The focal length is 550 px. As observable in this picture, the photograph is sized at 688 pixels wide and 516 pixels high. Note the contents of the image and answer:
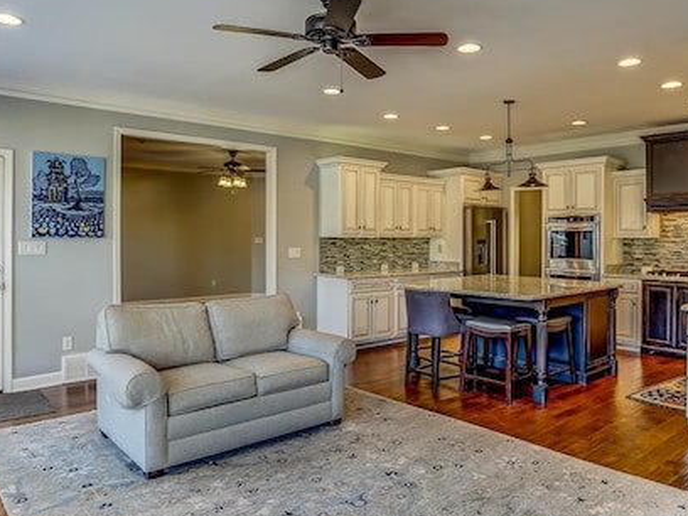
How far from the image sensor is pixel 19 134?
189 inches

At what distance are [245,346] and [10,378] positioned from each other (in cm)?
233

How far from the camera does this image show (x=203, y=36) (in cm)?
362

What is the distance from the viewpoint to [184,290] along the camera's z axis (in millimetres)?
10500

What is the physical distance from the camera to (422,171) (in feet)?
26.2

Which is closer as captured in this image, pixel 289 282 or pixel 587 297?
pixel 587 297

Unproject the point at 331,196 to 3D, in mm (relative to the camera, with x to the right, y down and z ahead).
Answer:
(-145, -735, 6603)

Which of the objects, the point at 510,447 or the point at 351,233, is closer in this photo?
the point at 510,447

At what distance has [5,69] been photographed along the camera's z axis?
439cm

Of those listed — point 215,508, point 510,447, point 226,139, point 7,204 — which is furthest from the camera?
point 226,139

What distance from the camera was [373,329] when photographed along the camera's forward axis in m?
6.73

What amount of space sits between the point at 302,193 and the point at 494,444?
13.0 feet

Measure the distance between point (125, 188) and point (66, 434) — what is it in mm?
6623

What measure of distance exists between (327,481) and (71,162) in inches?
146

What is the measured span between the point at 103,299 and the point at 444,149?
5.07 meters

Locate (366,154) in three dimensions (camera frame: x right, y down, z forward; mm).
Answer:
(309, -1382, 7355)

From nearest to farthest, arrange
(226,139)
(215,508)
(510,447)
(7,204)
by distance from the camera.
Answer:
(215,508) → (510,447) → (7,204) → (226,139)

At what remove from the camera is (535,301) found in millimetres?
4348

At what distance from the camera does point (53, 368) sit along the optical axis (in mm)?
5012

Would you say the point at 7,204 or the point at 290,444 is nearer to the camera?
the point at 290,444

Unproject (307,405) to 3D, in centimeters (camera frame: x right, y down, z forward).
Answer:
(-24, 98, 372)

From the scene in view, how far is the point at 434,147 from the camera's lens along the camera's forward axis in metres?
7.92

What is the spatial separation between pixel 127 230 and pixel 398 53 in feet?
23.9
